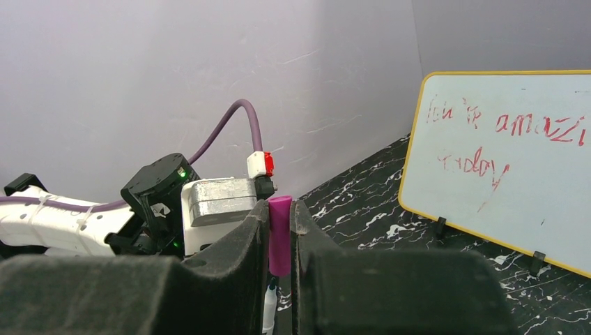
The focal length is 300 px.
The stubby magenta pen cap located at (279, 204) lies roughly 0.011 metres from the fingertips.
